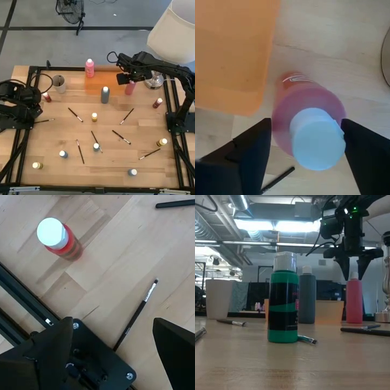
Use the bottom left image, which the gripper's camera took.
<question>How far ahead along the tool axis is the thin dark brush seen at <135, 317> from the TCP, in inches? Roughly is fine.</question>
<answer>About 6 inches</answer>
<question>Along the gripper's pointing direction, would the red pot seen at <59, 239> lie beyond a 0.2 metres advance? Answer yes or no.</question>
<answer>No</answer>
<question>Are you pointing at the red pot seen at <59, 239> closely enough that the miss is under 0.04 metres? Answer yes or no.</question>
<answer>No</answer>
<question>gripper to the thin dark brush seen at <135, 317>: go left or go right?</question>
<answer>Right</answer>
